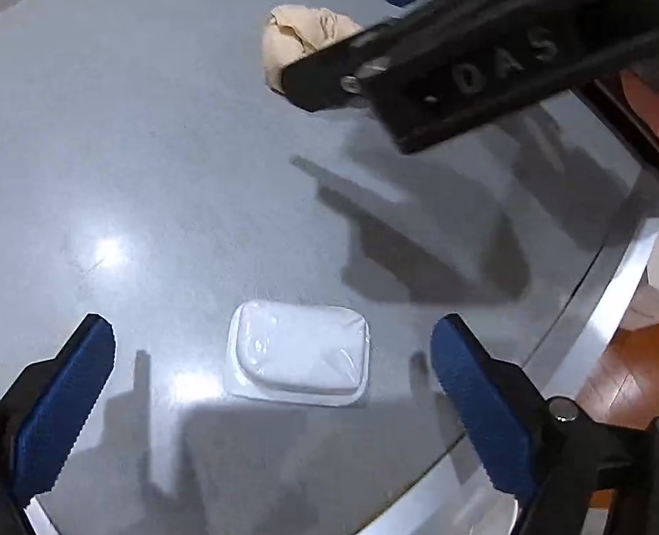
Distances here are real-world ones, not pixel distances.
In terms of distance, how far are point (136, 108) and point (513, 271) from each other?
0.18m

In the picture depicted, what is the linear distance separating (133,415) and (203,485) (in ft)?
0.11

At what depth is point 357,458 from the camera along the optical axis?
137 mm

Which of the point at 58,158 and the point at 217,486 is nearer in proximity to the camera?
the point at 217,486

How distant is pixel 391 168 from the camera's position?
18.1cm

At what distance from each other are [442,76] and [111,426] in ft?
0.46

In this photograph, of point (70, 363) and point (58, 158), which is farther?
point (58, 158)

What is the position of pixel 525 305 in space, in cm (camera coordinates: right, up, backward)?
(8.4, -1.8, -16.8)

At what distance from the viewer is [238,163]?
169mm

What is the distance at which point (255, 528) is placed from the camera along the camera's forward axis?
0.12 m

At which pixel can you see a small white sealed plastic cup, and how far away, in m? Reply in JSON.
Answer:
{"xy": [299, 360], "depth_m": 0.131}

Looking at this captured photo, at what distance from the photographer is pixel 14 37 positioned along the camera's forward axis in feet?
0.58

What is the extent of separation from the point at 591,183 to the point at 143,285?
22.7cm

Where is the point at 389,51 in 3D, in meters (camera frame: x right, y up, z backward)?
(0.014, 0.045, -0.081)

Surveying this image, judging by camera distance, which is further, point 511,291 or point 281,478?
point 511,291

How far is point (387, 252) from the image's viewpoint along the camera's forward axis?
16.6cm

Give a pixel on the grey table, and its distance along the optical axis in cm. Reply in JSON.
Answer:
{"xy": [136, 147], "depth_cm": 16.4}

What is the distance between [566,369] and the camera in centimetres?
15.4

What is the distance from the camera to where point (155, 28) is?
19.2 centimetres
